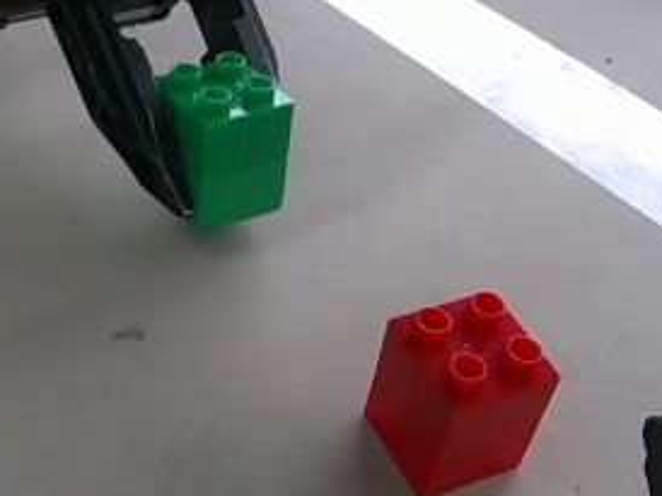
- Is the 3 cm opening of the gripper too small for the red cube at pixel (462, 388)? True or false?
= true
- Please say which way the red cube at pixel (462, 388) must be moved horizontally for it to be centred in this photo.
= left
